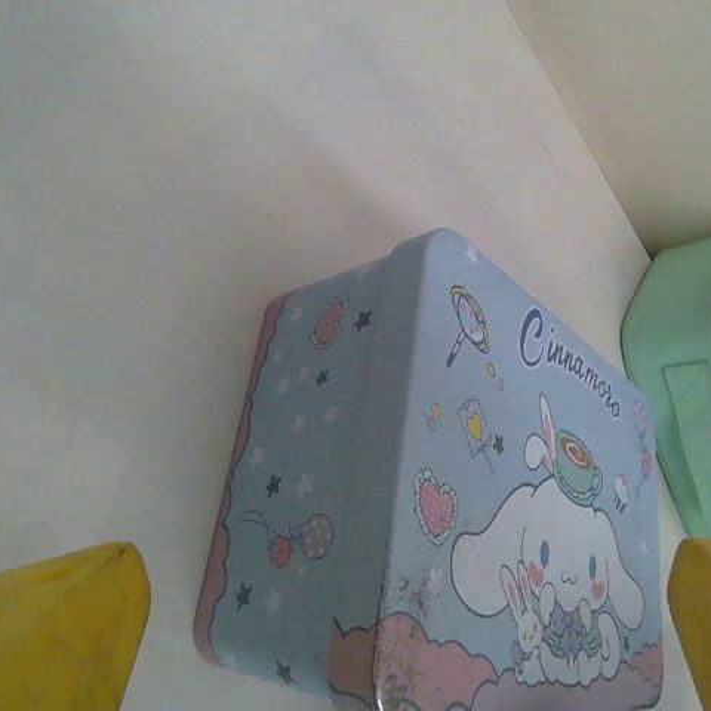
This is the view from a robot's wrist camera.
How far am I from the blue tin located at (x=427, y=474), measured at the fingertips?
Answer: about 5.0 cm
